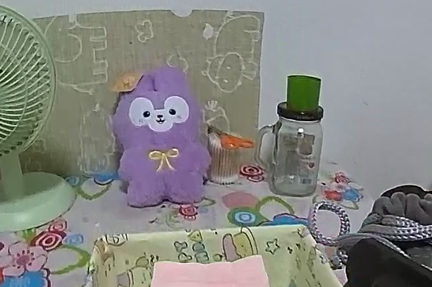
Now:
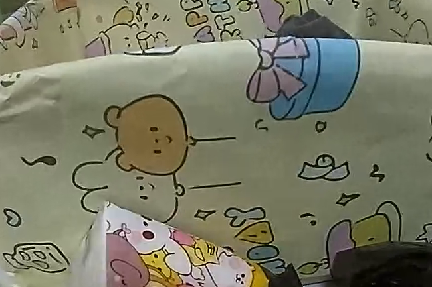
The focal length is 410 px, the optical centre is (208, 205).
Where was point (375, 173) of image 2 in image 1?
out of view
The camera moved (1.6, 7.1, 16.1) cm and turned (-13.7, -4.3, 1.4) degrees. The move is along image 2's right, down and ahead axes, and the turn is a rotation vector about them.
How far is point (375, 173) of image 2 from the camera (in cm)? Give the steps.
Same point in image 1: out of view, so can't triangulate
Estimated depth ≈ 11.4 cm
